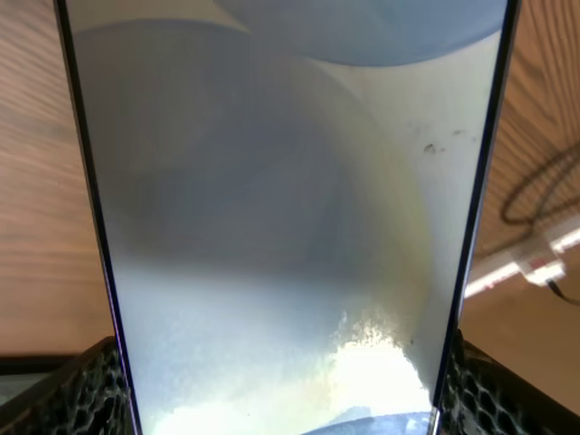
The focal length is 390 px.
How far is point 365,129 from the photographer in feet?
0.235

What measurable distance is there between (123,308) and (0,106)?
0.136 meters

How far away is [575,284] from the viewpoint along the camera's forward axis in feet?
2.759

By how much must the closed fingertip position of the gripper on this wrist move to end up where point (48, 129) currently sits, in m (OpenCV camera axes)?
(-0.111, -0.075, 0.086)

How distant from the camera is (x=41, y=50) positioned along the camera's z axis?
0.151 m

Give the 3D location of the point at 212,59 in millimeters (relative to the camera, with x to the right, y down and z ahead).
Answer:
(-13, -27, 67)

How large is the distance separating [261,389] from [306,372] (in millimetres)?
12

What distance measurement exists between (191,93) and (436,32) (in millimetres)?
43

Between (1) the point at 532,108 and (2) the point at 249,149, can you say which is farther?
(1) the point at 532,108

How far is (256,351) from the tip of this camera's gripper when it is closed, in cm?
1.1

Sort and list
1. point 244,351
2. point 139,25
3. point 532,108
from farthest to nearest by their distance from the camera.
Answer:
1. point 532,108
2. point 244,351
3. point 139,25

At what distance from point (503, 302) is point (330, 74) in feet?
3.306

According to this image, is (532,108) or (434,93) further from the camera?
(532,108)

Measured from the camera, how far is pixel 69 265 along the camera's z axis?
0.909ft

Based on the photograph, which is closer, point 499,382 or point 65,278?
point 499,382

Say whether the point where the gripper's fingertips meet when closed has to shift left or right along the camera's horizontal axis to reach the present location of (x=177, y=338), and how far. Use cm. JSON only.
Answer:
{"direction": "left", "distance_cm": 2.4}

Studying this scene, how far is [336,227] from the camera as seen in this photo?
3.06 inches

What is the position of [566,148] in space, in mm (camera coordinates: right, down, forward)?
(250, -63, 351)

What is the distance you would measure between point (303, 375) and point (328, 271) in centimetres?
2.7

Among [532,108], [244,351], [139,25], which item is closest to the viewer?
[139,25]

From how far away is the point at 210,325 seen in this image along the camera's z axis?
0.279 feet

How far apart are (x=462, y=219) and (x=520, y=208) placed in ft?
1.416

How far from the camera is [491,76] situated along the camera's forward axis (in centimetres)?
6.7

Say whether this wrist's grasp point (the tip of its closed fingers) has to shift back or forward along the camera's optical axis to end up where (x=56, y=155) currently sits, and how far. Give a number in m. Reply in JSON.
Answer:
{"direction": "forward", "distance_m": 0.099}

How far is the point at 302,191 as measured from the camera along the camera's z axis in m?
0.075

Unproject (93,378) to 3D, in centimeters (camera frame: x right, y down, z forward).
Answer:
(-3.8, 3.2, 7.6)

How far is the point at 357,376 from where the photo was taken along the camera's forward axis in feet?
0.289
